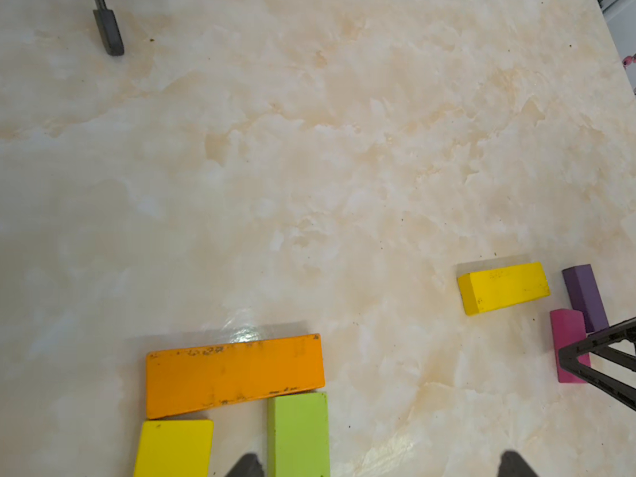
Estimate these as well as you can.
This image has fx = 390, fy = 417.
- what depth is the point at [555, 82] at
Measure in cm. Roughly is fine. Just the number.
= 45
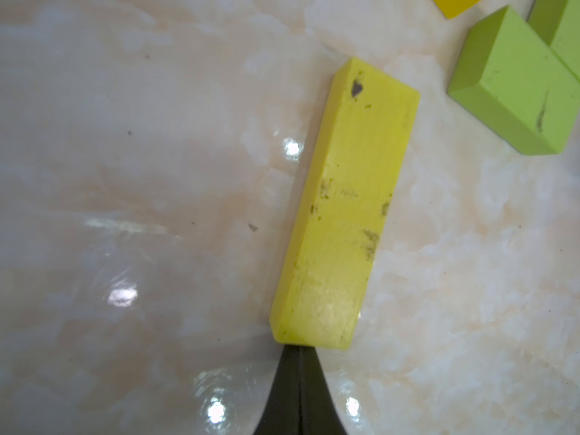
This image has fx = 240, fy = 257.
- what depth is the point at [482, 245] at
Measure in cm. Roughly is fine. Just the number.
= 12
